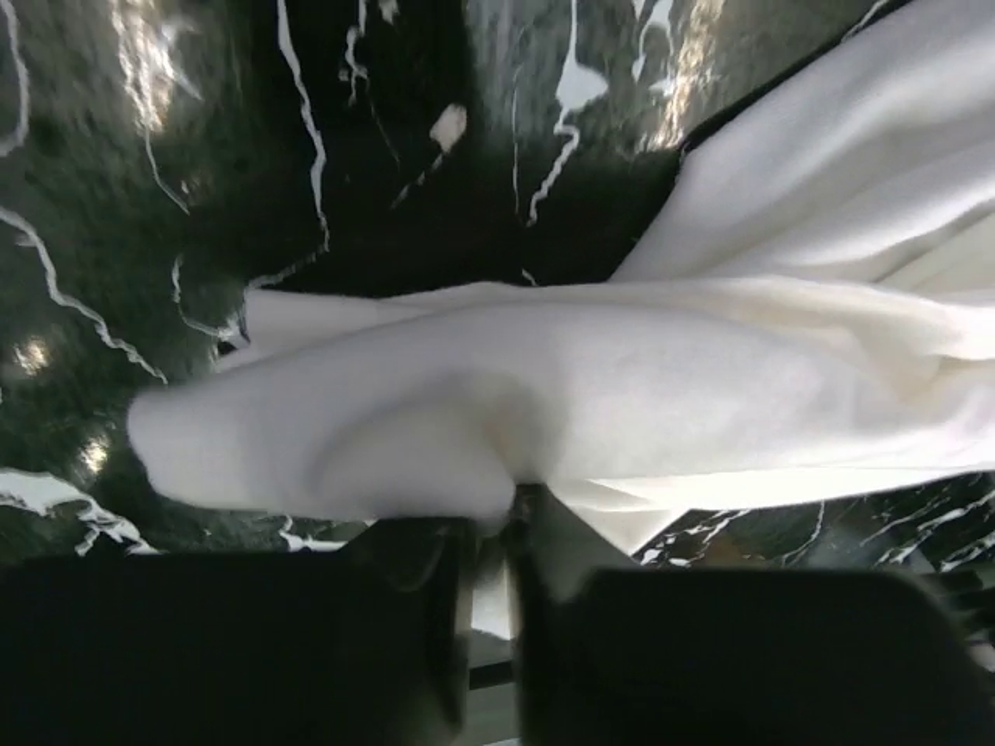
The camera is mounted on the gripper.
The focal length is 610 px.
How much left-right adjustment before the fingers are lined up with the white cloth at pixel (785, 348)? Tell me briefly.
Looks like 5.8 centimetres right.

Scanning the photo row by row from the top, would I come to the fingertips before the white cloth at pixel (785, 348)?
No.

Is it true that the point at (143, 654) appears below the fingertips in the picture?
Yes.

